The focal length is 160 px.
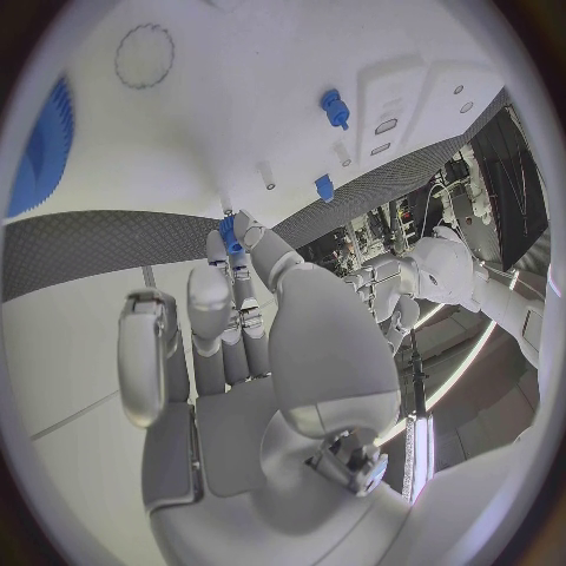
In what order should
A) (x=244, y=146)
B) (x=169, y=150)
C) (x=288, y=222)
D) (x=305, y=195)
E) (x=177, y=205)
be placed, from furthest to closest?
(x=288, y=222) > (x=305, y=195) > (x=177, y=205) > (x=244, y=146) > (x=169, y=150)

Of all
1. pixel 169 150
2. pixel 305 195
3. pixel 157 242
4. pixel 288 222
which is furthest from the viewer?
pixel 288 222

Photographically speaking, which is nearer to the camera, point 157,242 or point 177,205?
point 177,205

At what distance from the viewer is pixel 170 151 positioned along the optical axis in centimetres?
6.8

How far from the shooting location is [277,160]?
123mm

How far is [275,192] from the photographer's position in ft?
0.57

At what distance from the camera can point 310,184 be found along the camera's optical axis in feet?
0.61

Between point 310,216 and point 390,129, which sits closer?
point 390,129

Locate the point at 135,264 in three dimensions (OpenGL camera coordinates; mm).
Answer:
(-194, 20, -166)

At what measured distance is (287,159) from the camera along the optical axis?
12.6 centimetres

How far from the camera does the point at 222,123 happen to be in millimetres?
70

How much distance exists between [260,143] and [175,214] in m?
0.10

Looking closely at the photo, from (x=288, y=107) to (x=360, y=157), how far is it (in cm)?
11.3

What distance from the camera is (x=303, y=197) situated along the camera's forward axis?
0.22 meters

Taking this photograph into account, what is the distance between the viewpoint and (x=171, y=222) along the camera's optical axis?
0.14 meters

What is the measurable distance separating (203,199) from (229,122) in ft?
0.23

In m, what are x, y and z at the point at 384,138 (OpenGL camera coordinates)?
(0.109, 0.117, -0.113)

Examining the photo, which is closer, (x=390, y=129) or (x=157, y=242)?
(x=390, y=129)

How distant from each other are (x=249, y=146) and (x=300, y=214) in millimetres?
201

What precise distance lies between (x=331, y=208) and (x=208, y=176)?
286 millimetres

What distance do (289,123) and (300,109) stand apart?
12 millimetres

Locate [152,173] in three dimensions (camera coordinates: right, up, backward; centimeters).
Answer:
(-7.9, 5.6, -7.4)

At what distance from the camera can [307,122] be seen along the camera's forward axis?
90mm
